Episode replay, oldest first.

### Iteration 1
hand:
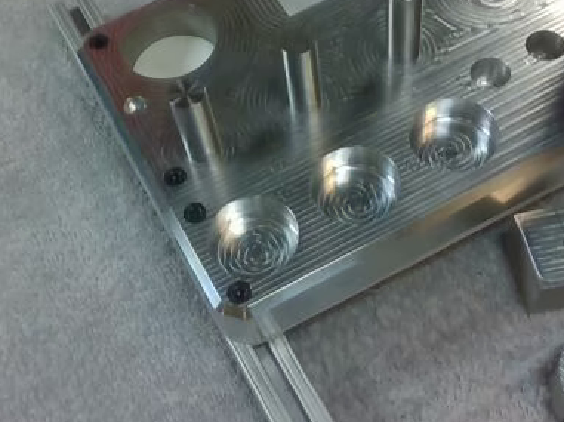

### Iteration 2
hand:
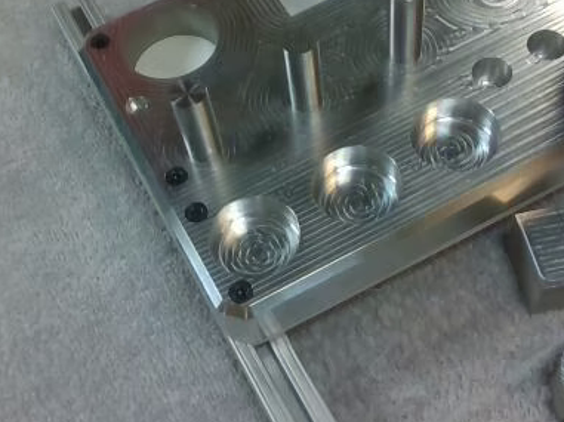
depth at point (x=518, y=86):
16.6 inches

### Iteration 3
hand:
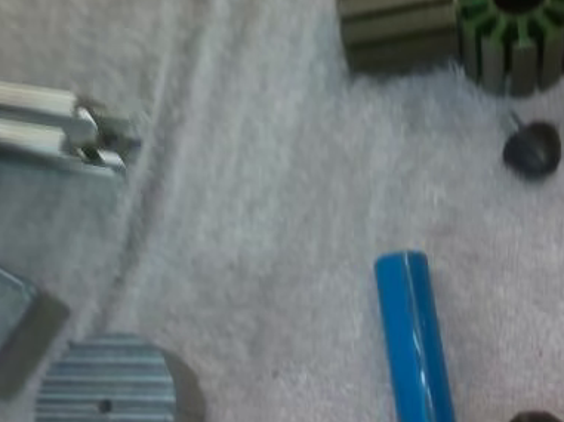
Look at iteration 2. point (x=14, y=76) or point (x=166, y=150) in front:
point (x=166, y=150)
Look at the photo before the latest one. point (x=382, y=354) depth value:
16.7 inches
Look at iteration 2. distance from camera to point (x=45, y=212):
19.0 inches
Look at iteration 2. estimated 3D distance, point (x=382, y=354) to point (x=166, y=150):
5.5 inches
